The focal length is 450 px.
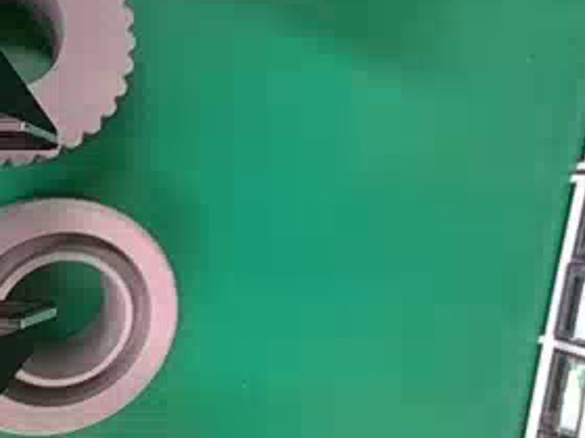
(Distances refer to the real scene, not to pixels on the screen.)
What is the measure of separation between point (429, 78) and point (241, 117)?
163mm

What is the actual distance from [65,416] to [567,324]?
0.44 meters

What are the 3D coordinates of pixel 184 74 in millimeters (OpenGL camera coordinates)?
(-60, 80, -245)

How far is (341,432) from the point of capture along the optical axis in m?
0.32

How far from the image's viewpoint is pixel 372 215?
32.8 cm

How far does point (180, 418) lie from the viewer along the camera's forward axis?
0.836 feet

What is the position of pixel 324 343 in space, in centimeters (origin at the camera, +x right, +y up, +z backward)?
(2.1, -8.5, -31.1)

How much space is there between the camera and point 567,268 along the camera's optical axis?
17.74 inches

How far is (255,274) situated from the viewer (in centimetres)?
27.7

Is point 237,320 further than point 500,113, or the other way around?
point 500,113

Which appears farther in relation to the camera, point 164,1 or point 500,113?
point 500,113

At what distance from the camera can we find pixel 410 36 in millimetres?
337

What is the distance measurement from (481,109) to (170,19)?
0.26 metres

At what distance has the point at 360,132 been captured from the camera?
317 mm

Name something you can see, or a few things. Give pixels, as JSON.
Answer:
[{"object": "smooth gray ring", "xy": [149, 315]}, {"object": "toothed gray ring", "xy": [103, 42]}]

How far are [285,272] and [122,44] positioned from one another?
0.536 feet

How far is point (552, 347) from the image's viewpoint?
450mm

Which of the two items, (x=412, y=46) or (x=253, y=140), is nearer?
(x=253, y=140)
